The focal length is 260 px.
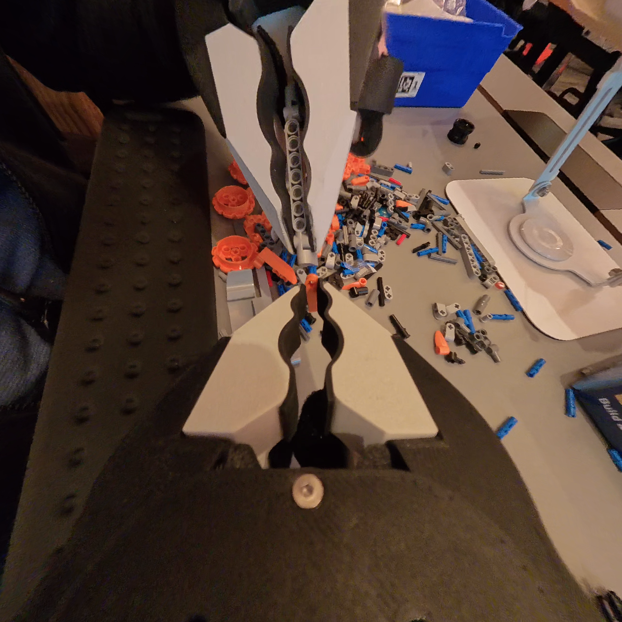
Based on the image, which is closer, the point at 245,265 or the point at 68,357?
the point at 68,357

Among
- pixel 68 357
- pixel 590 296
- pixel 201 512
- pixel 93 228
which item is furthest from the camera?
pixel 590 296

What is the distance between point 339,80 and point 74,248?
22.7 cm

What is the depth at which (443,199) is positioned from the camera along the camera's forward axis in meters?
0.318

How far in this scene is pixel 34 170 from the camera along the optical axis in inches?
7.17

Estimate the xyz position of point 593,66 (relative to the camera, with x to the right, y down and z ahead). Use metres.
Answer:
(1.472, -1.275, 1.361)

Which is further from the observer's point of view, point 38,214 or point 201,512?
point 38,214

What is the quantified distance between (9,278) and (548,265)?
463mm

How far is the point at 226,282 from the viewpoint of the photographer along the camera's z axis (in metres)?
0.226

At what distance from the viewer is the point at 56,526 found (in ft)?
0.415

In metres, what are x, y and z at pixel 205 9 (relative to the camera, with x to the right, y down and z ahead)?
(-0.046, -0.132, 0.114)

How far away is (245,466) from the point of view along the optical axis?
5.6 centimetres

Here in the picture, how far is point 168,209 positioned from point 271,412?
228 mm

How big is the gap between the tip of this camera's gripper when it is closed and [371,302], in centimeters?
9.6

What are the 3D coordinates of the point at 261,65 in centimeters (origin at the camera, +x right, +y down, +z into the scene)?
(-2.2, -10.8, 11.6)

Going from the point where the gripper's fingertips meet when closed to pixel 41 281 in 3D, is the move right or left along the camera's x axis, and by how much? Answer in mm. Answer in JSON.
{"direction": "left", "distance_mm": 189}

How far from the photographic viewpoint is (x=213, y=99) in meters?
0.123

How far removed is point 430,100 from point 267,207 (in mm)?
460

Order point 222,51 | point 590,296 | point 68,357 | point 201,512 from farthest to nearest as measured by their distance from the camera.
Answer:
point 590,296 > point 68,357 > point 222,51 > point 201,512

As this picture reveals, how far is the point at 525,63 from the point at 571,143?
2.558 meters

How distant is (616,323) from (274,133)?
369 mm

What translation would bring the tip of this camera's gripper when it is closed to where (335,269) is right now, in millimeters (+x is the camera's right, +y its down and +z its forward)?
(23, -24, 96)

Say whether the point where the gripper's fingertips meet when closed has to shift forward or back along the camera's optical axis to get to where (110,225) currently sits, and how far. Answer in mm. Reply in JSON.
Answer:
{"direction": "forward", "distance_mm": 59}

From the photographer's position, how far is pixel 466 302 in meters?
0.255

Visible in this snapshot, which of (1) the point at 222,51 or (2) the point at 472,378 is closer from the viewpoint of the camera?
(1) the point at 222,51

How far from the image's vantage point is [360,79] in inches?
4.33

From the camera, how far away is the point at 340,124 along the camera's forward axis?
11.6cm
